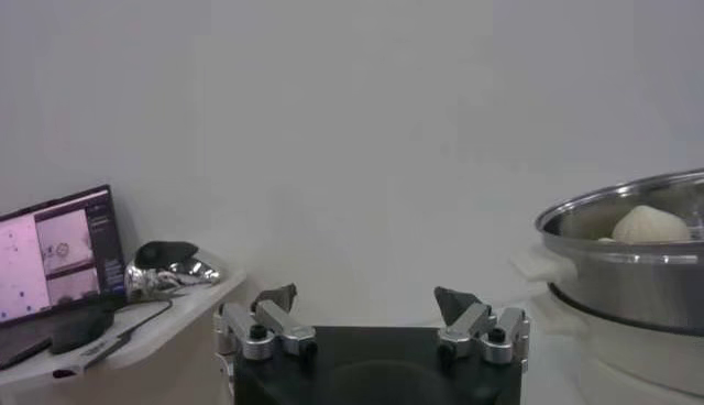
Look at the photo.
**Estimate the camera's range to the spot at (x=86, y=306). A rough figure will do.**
27 in

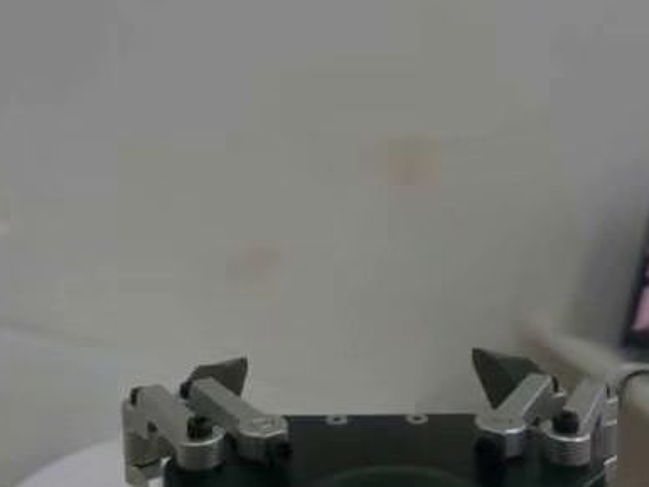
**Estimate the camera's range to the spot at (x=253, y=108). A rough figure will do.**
26 in

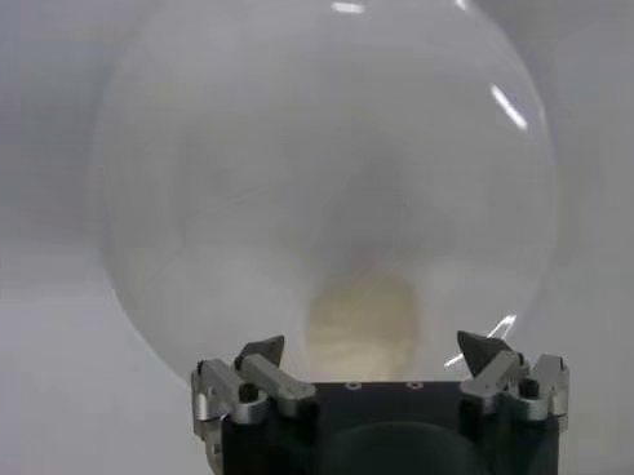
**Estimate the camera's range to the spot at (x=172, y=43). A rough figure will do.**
10 in

